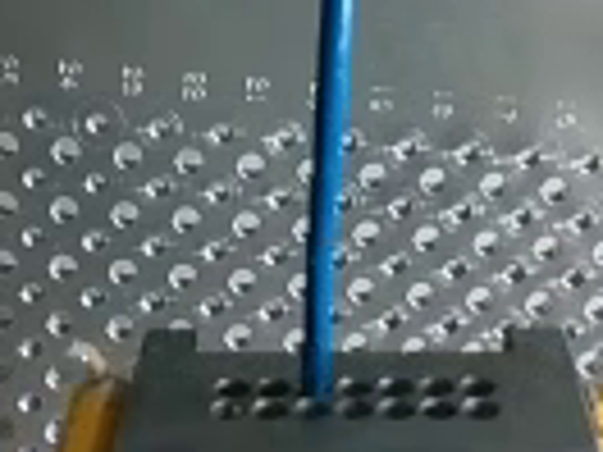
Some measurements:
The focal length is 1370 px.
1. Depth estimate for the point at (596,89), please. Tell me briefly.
0.438m from the camera.
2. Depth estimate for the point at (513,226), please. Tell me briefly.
0.453m from the camera.
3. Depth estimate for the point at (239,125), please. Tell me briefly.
0.444m from the camera.
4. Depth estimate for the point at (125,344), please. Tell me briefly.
0.467m from the camera.
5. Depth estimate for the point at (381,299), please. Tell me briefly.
0.460m from the camera.
